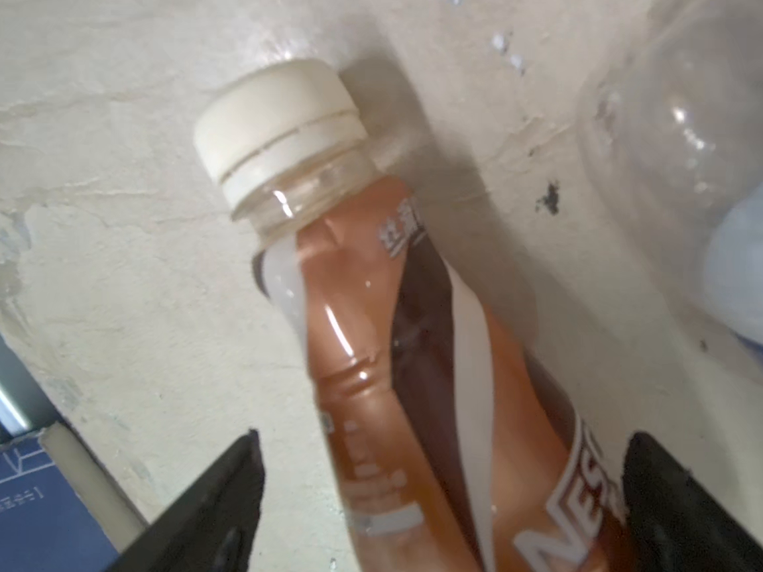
If paint floods the photo upward from the bottom, does the brown bottle at (478, 493) stay clear of it longer than the white cap at (284, 114)?
Answer: no
Which piece, right or left, would the white cap at (284, 114) land in if the picture were sliced top to bottom at a point between the brown bottle at (478, 493) and the white cap at (284, 114)?
Answer: left
If the photo were rotated 180 degrees, would the brown bottle at (478, 493) be to the right or left of the white cap at (284, 114)?
Answer: left
